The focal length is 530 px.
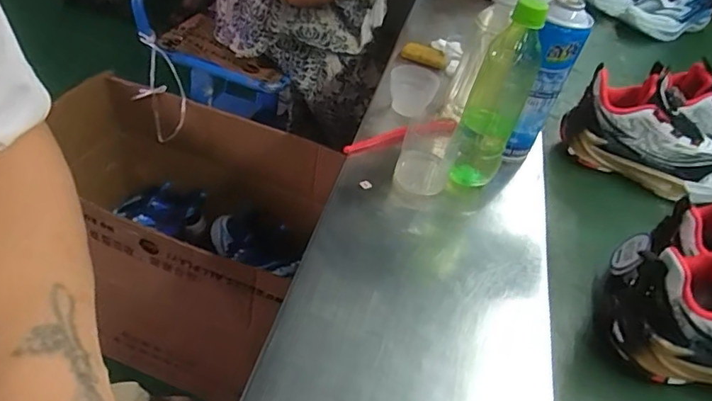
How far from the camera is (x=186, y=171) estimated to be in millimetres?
1193

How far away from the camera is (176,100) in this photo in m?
1.053

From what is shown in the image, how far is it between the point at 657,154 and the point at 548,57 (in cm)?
23.6

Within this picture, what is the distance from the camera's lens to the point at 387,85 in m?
0.732

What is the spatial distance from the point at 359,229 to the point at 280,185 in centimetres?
61.6

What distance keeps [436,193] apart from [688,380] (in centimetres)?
29.5

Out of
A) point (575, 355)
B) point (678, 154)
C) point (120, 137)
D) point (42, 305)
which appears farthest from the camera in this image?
point (120, 137)

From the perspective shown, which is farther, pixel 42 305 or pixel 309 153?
pixel 309 153

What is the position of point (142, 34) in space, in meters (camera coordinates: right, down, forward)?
(-0.417, -0.325, 1.016)

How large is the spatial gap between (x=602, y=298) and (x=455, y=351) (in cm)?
20.2

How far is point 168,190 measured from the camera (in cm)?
122.0

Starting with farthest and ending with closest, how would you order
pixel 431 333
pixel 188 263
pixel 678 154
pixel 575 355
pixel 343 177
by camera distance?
1. pixel 188 263
2. pixel 678 154
3. pixel 343 177
4. pixel 575 355
5. pixel 431 333

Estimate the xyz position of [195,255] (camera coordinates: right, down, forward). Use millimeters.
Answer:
(-245, 84, 802)

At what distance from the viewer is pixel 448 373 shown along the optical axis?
438mm

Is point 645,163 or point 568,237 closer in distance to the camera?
point 568,237

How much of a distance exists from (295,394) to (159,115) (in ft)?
2.744

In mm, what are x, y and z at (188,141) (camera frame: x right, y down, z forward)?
(-366, -129, 1137)

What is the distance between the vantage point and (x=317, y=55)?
105.0cm

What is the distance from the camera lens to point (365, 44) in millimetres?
1063

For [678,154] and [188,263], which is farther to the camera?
[188,263]

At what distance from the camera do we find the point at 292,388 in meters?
0.409

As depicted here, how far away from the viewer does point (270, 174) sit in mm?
1128

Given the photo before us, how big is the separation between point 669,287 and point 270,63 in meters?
0.836
